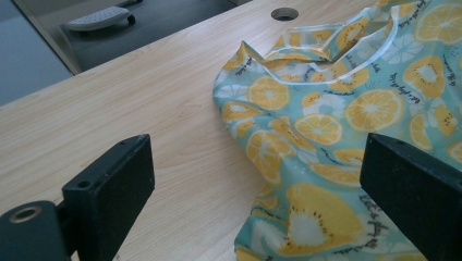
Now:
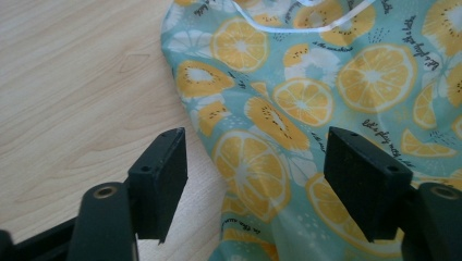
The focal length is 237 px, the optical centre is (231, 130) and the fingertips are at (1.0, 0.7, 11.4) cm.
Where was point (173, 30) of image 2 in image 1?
[221, 85]
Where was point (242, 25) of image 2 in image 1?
[269, 80]
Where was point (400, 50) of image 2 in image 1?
[389, 91]
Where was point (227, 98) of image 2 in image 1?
[256, 119]
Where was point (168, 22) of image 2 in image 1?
[217, 80]
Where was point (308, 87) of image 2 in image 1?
[322, 119]
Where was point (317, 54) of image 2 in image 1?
[327, 98]
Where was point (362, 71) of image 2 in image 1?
[363, 105]
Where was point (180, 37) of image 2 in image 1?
[225, 89]
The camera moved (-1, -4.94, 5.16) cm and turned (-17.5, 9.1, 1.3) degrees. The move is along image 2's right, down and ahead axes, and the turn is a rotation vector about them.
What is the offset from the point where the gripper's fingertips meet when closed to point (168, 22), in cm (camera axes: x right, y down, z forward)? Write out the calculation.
Same point in image 1: (217, 80)
Lens distortion: small, but the point shifts too little to triangulate reliably
Estimated depth ≈ 21.1 cm
Right of the camera = (x - centre x) · depth / focal length = (168 - 231) · 21.1 / 237 = -5.6 cm
Down from the camera = (y - centre y) · depth / focal length = (22 - 130) · 21.1 / 237 = -9.6 cm
Offset = (right, down, depth) - fingertips = (-5.6, -9.6, 21.1) - (1.0, 0.7, 11.4) = (-6.6, -10.3, 9.7) cm
Between the fingers? no
